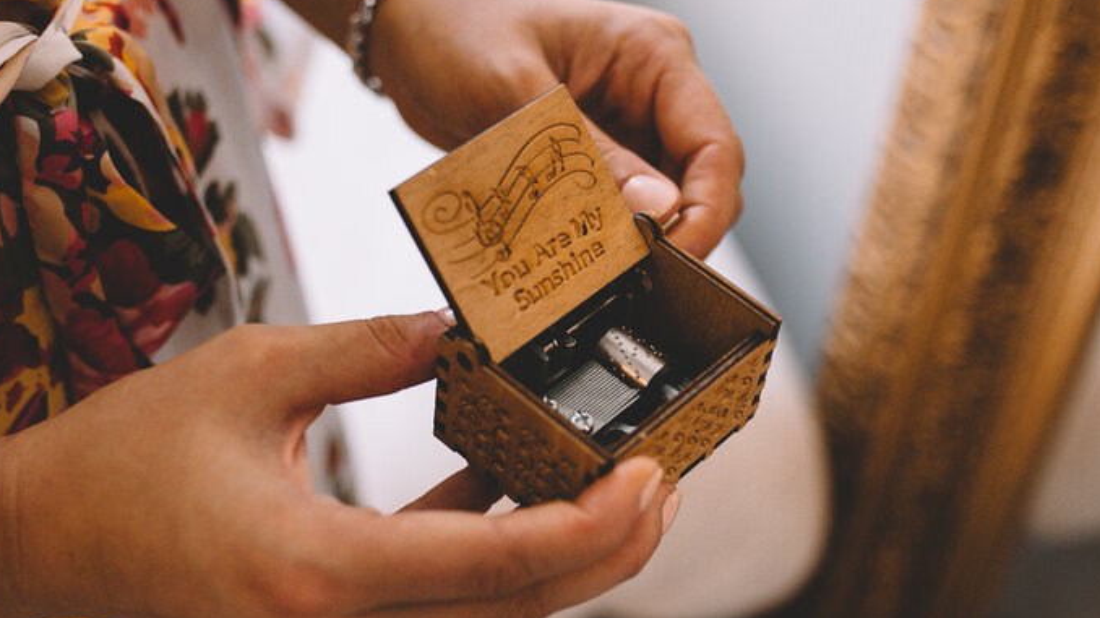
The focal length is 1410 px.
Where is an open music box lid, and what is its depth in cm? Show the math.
Location: (521, 223)
Edge pixels: (476, 339), (570, 96)
Size in the image = √((570 - 476)² + (339 - 96)²) = 261 px
True size ≈ 5.8 cm
Depth = focal length · true size / size in the image = 1410 · 5.8 / 261 = 31.3 cm
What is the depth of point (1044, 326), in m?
0.582
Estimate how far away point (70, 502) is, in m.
0.320
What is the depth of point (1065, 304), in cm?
57.0
